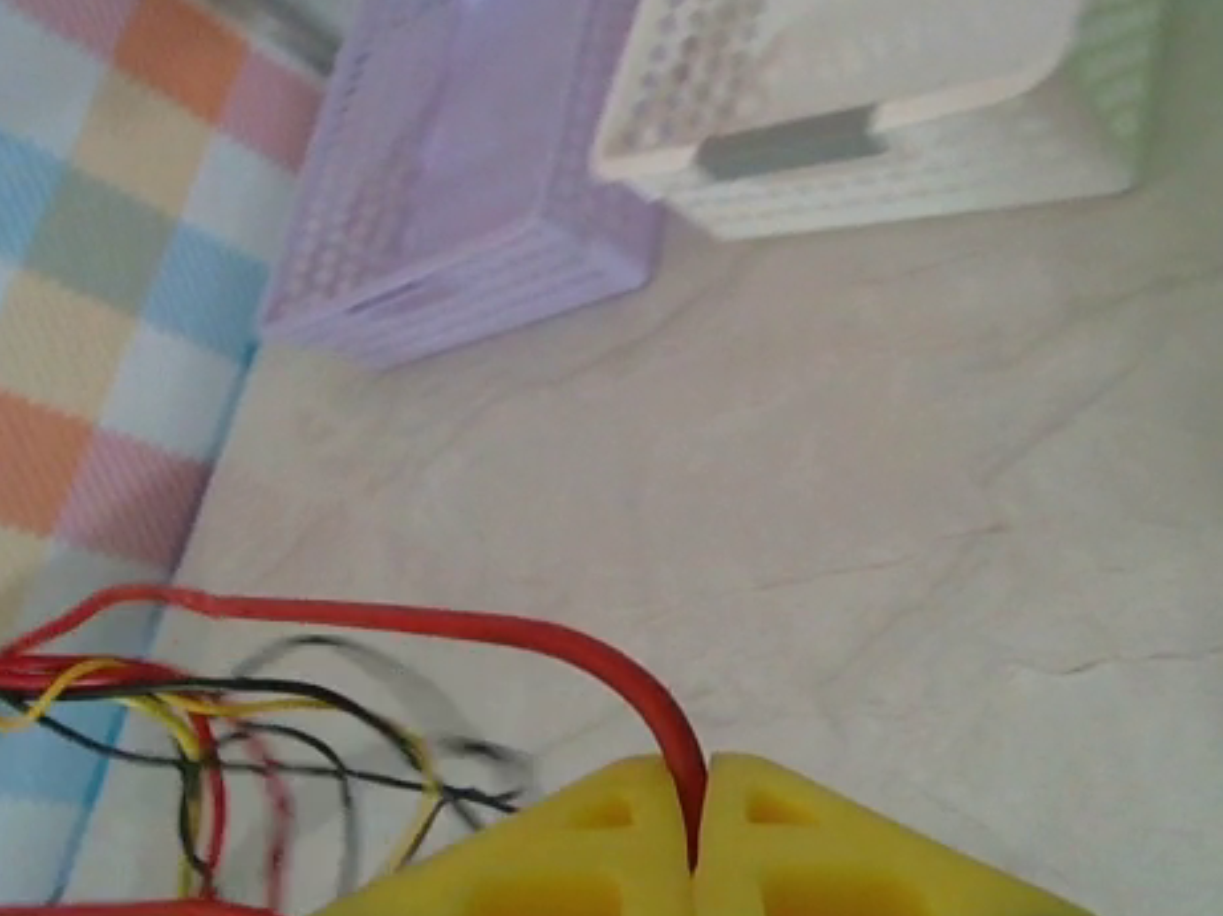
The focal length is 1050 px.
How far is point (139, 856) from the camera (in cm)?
64.5
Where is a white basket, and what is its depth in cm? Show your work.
Pixel: (903, 9)
Opposite edges: (640, 9), (1160, 9)
Size in the image = 1160 - 640 = 520 px
Physical size ≈ 21.4 cm
Depth = focal length · physical size / size in the image = 1050 · 21.4 / 520 = 43.2 cm
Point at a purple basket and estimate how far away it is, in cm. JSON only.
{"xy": [441, 168], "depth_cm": 70.9}
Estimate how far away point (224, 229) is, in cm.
85.2
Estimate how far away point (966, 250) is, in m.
0.400
